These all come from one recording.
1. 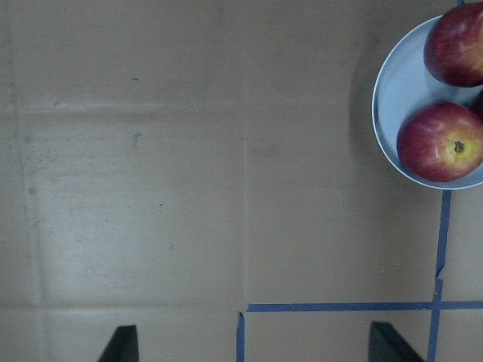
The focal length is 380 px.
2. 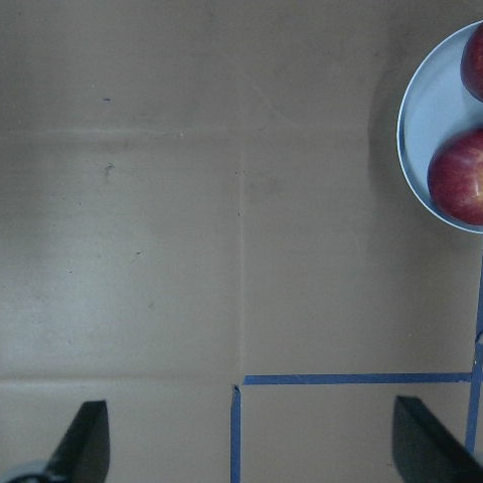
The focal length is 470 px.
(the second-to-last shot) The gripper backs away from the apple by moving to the left.
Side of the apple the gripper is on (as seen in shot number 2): left
